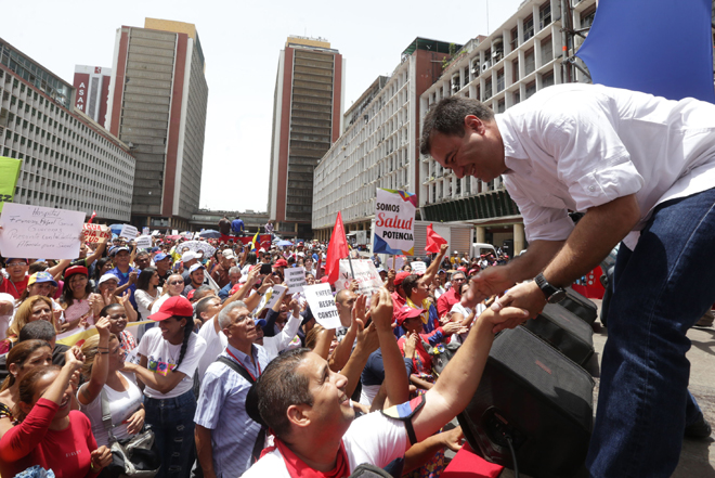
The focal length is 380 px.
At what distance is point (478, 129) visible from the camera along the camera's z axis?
1701 mm

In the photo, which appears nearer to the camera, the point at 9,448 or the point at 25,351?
the point at 9,448

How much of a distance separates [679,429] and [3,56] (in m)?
73.2

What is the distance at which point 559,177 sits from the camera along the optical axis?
1.48 meters

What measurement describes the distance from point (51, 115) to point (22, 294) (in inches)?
2857

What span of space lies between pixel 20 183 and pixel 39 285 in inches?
2589

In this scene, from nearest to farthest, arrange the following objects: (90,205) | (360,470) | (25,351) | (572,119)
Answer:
(360,470)
(572,119)
(25,351)
(90,205)

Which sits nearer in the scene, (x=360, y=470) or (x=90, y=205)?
(x=360, y=470)

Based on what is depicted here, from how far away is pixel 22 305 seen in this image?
3.80 meters

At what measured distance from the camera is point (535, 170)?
1.67m

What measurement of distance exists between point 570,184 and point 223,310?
3.00 meters

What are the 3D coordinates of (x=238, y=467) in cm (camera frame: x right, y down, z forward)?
(-86, 166, 274)

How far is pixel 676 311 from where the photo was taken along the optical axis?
1.23 meters

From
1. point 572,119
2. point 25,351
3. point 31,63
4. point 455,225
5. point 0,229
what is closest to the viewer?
point 572,119

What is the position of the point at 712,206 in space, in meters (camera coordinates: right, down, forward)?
(1.20, -0.11, 1.27)

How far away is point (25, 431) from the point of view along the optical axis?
84.8 inches

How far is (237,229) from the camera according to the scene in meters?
15.7

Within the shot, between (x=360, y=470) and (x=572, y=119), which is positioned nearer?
(x=360, y=470)

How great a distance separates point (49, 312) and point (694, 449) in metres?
5.39

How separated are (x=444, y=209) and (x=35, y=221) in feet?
121

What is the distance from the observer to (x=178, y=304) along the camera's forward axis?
3533mm

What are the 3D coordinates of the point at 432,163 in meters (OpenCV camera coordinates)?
(8.48, -8.54, 42.34)

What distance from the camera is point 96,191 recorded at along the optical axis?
76.7m
